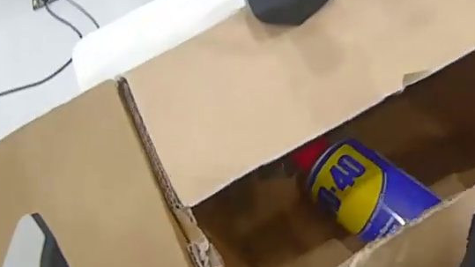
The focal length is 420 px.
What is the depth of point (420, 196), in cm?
30.3
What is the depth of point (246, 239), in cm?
38.0
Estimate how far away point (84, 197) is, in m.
0.26
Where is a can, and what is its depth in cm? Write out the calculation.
Position in the image: (362, 189)
Endpoints: (345, 229), (391, 163)
Size in the image = sqrt((391 - 345)^2 + (229 - 163)^2) = 80 px
Real size: about 6.1 cm
Distance = focal length * real size / size in the image = 420 * 6.1 / 80 = 32.0 cm
